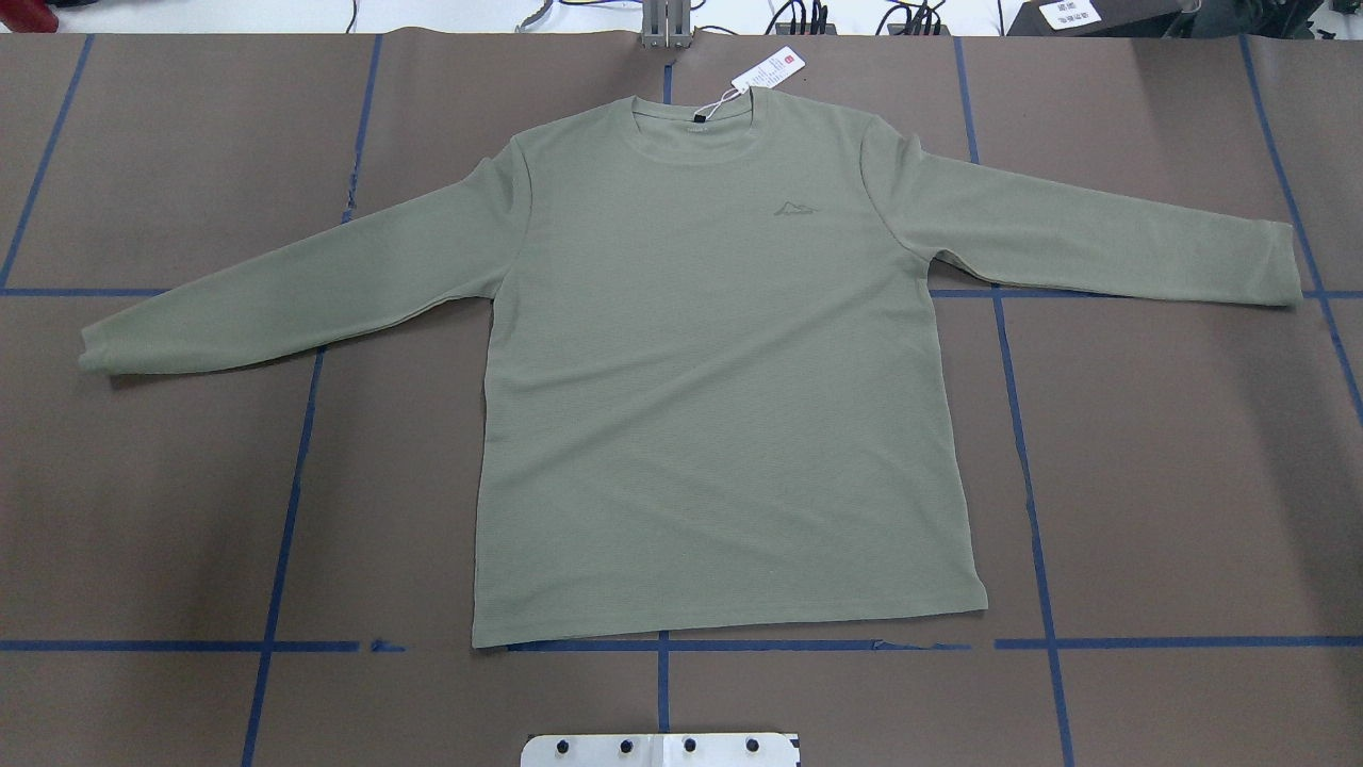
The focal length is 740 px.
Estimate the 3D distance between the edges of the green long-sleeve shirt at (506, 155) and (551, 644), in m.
0.598
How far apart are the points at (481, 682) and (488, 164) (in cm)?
60.7
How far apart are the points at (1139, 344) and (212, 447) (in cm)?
107.3
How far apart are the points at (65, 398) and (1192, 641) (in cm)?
124.5
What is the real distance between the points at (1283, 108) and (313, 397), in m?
1.308
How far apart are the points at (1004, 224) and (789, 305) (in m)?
0.297
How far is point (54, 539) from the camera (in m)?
0.786
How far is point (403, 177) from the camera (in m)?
0.948
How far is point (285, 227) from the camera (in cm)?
92.8
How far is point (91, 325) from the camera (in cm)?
86.7
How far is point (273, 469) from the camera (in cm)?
81.9
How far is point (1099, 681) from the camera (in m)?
0.752
